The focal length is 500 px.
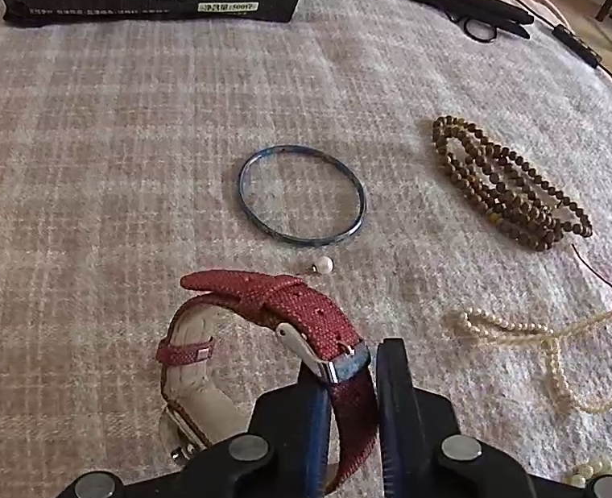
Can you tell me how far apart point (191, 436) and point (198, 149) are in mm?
170

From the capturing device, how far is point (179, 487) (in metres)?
0.07

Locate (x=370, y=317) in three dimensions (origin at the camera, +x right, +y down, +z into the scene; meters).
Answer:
(0.030, 0.032, 0.228)

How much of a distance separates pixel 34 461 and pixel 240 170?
7.01 inches

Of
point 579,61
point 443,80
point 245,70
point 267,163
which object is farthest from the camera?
point 579,61

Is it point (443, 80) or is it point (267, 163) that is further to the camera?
point (443, 80)

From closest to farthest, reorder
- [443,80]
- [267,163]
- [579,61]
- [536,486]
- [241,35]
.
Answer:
[536,486] < [267,163] < [241,35] < [443,80] < [579,61]

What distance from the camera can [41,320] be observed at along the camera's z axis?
190 mm

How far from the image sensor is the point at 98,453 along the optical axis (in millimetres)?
167

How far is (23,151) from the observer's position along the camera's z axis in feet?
0.77

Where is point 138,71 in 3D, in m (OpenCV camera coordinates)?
(-0.109, -0.111, 0.291)

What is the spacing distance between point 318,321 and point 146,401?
4.32 inches

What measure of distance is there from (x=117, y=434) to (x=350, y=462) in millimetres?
107

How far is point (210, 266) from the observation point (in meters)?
0.22

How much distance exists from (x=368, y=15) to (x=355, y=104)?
0.452ft

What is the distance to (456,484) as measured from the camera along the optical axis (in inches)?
2.83

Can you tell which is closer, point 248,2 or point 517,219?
point 517,219

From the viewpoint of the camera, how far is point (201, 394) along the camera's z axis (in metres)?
0.14

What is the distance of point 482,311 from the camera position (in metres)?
0.24

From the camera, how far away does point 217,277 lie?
0.12m

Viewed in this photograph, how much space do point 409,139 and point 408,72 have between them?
0.276 ft

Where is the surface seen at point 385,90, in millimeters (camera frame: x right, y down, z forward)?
(55, -112, 336)

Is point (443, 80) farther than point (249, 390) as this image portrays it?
Yes
